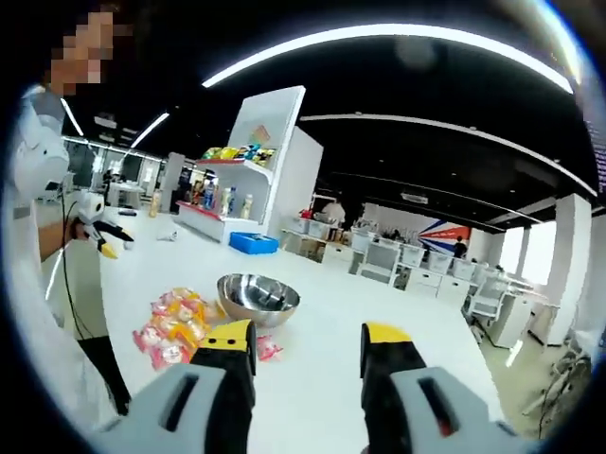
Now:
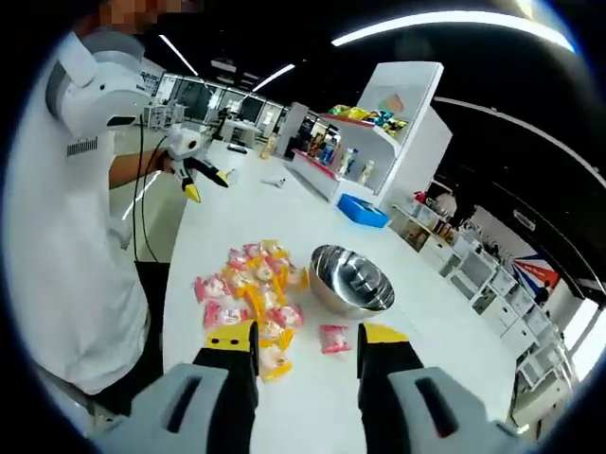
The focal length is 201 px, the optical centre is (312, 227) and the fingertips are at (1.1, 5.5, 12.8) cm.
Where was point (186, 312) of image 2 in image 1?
[136, 363]
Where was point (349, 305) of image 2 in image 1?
[263, 314]
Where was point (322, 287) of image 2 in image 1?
[236, 307]
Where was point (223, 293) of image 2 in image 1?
[159, 338]
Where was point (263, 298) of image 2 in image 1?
[192, 332]
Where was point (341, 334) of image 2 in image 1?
[268, 340]
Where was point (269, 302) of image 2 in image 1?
[197, 333]
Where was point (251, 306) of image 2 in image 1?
[185, 342]
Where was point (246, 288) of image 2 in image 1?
[176, 329]
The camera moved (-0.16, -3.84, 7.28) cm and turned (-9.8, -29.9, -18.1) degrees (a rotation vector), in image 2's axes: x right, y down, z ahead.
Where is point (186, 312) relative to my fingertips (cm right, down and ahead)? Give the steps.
Match in image 1: (136, 363)
Lens distortion: too large to triangulate
Depth by eye ≈ 24.8 cm
Right of the camera ≈ -19.9 cm
Down from the camera ≈ 13.4 cm
From the fingertips = (right, down, depth) - fingertips = (-19.9, 13.4, 24.8) - (1.1, 5.5, 12.8) = (-21.0, 7.9, 12.0) cm
Between the fingers? no
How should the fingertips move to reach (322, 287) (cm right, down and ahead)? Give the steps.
Match in image 1: (236, 307)
Lens distortion: too large to triangulate
Depth by eye ≈ 33.8 cm
Right of the camera ≈ 1.7 cm
Down from the camera ≈ 10.3 cm
From the fingertips = (right, down, depth) - fingertips = (1.7, 10.3, 33.8) - (1.1, 5.5, 12.8) = (0.6, 4.8, 21.0) cm
Between the fingers? no
